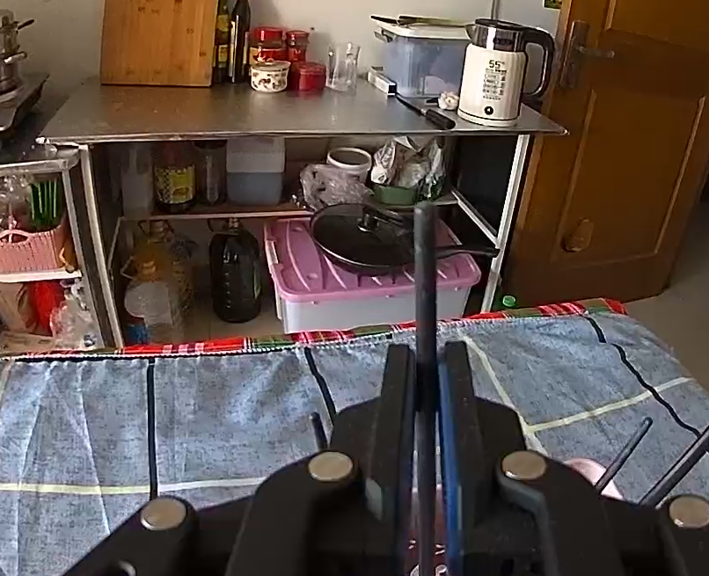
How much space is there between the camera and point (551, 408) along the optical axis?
50.1 cm

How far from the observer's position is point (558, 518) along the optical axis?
70 millimetres

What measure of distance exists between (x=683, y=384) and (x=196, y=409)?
50.9 cm

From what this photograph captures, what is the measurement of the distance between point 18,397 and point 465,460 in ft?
1.649

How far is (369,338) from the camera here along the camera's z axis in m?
0.569

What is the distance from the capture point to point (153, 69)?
49.34 inches

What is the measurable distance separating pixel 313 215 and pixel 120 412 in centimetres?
100.6

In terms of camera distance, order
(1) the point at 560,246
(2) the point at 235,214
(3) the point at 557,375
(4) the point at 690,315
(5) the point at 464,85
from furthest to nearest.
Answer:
(4) the point at 690,315 → (1) the point at 560,246 → (2) the point at 235,214 → (5) the point at 464,85 → (3) the point at 557,375

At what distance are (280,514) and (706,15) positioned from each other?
1811 mm

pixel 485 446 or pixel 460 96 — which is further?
pixel 460 96

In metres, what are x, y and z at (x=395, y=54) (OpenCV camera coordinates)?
(0.097, -0.604, 1.311)

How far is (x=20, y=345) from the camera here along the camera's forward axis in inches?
51.52

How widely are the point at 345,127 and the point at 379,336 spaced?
2.194ft

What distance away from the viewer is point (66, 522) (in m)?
0.352

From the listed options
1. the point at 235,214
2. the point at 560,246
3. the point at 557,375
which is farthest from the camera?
the point at 560,246

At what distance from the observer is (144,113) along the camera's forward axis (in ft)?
3.578

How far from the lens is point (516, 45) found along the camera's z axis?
1087mm

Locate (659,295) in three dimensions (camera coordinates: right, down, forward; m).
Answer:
(1.209, 0.059, 1.927)

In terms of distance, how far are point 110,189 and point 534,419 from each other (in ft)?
3.788

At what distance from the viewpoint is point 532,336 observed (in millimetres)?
584

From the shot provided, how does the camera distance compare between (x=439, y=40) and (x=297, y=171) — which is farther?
(x=297, y=171)

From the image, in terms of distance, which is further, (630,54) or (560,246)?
(560,246)

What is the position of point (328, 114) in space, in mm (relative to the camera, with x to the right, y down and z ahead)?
(-64, -387, 1179)
